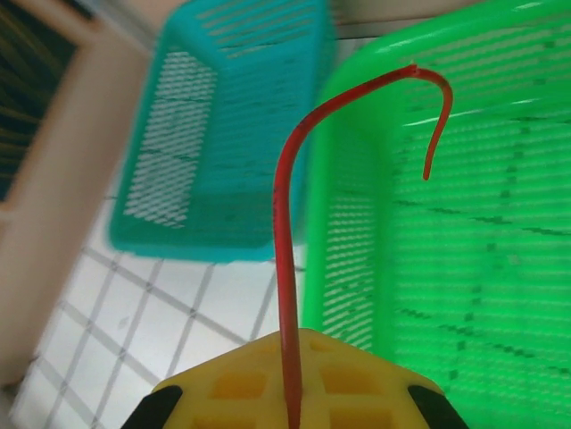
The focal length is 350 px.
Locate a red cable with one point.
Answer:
(284, 223)

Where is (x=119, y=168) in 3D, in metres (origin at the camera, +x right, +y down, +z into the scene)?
(-0.307, -0.092, 0.648)

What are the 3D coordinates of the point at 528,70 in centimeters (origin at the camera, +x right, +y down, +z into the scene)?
(20.8, -12.6, 29.8)

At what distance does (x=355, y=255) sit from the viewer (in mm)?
314

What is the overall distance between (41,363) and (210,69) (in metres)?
0.56

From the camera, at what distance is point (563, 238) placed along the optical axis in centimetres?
27.7

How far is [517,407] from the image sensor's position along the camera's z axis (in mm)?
262

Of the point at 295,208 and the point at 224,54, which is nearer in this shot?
the point at 295,208

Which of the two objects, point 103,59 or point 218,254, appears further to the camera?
point 103,59

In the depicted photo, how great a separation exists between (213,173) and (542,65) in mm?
386

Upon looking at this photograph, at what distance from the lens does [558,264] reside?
273 mm

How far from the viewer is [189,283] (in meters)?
0.47

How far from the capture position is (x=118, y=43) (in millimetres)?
673

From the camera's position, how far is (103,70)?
0.66 m

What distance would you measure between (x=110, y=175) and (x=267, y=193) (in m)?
0.37

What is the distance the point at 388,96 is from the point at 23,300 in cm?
70.9

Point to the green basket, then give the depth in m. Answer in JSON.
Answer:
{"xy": [500, 295], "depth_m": 0.288}

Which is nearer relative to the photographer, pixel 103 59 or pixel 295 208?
pixel 295 208

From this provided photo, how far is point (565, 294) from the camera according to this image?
26.6 cm
